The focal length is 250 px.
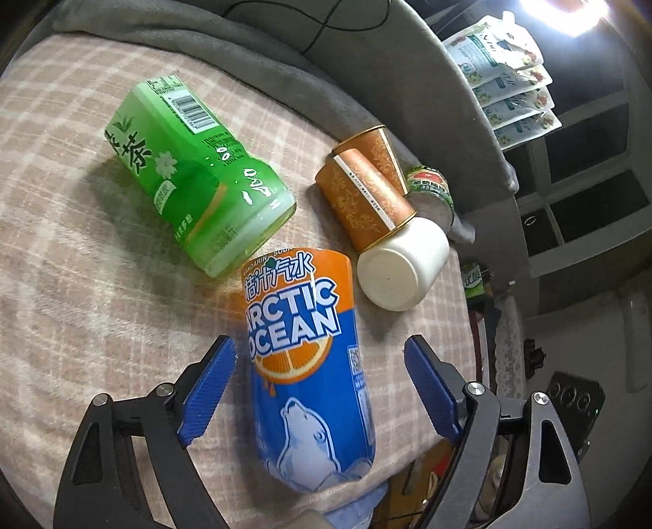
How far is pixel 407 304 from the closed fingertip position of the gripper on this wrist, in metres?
0.109

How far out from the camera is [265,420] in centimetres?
10.3

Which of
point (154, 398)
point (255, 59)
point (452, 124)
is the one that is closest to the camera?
point (154, 398)

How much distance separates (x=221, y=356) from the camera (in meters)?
0.094

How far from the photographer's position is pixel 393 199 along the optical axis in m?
0.204

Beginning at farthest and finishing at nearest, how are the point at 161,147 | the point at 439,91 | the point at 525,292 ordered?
the point at 525,292
the point at 439,91
the point at 161,147

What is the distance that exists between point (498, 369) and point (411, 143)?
1.094 m

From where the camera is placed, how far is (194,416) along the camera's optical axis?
0.064 m

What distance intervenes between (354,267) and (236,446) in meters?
0.183

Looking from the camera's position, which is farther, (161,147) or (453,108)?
(453,108)

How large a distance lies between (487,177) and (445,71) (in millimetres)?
249

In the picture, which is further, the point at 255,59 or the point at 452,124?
the point at 452,124

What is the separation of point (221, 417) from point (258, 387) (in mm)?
38

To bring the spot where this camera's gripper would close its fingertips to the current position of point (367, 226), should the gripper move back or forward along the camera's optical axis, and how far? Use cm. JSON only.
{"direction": "forward", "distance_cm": 7.6}

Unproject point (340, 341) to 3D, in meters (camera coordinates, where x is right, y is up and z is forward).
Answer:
(0.009, -0.032, 0.111)

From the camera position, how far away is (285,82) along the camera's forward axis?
0.216 metres

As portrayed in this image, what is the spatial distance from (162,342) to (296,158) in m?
0.201

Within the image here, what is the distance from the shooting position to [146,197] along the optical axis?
123 millimetres

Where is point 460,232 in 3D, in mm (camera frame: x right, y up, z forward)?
(287, 78, 457)

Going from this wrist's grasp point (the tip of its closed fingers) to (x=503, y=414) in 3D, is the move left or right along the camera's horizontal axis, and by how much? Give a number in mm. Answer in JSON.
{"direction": "right", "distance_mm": 61}

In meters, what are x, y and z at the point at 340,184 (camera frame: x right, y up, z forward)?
(0.016, 0.075, 0.208)

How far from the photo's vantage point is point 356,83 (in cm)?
25.5

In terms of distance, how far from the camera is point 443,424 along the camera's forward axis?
0.220 feet

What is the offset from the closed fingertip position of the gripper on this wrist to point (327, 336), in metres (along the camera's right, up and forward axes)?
(0.003, 0.005, -0.022)

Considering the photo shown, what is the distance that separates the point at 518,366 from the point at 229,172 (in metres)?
1.289

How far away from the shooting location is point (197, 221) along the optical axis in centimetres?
9.9

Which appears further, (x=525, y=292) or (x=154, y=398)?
(x=525, y=292)
